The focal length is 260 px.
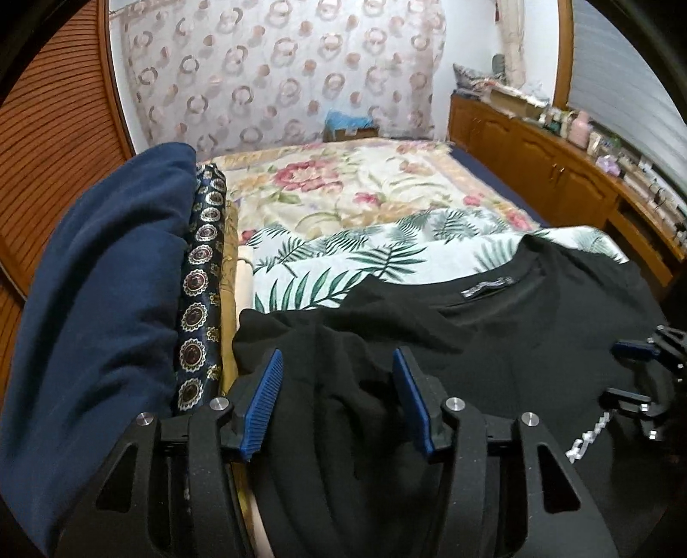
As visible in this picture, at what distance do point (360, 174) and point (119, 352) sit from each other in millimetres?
985

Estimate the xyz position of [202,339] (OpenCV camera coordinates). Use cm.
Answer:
(-6.3, 2.4, 11.2)

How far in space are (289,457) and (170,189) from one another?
15.5 cm

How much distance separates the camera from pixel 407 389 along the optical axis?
85mm

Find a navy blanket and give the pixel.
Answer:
(98, 301)

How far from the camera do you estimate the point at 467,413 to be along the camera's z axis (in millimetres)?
65

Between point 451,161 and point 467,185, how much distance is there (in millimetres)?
242

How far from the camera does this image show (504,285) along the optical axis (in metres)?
0.195

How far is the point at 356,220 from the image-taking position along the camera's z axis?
712 mm

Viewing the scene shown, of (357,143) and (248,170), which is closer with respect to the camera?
(248,170)

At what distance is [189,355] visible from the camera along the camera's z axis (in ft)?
0.345

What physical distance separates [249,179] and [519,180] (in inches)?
59.50

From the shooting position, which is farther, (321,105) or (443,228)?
(321,105)

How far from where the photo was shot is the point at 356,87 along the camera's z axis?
1.465m

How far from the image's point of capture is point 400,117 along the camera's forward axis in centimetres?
165.0

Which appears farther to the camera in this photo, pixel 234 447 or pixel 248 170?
pixel 248 170

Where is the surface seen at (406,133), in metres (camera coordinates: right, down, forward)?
(0.525, -1.187, 1.742)

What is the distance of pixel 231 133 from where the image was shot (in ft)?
4.985
